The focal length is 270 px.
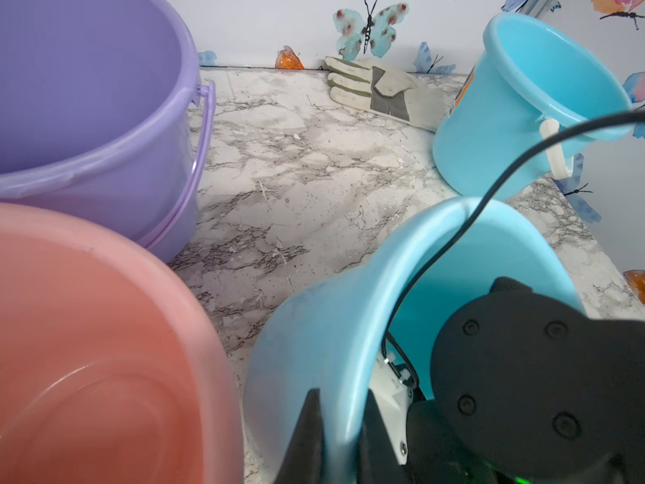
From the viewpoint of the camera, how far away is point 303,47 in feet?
1.66

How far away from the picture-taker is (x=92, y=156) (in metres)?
0.14

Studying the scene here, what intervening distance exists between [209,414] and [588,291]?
0.59 meters

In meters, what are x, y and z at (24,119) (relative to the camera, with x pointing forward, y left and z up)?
(0.246, 0.255, 0.099)

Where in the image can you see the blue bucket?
[319, 326]

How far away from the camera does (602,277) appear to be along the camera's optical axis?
17.98 inches

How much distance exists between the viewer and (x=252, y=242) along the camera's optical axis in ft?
1.10

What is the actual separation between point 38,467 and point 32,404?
4.2 cm

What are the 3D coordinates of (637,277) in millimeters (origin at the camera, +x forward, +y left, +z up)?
(510, -626, -66)

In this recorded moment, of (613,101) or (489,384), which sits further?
(613,101)

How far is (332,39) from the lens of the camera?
1.686 feet

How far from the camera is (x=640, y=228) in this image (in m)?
0.50

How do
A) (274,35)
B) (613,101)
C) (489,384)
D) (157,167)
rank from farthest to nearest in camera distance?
(274,35) > (613,101) > (157,167) > (489,384)

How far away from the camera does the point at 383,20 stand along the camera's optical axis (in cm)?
51.4

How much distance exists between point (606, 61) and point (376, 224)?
1.819ft

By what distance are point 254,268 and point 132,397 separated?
0.501 ft

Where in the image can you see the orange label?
(463, 90)

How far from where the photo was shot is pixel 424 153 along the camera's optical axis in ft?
1.61

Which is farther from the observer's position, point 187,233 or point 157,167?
point 187,233
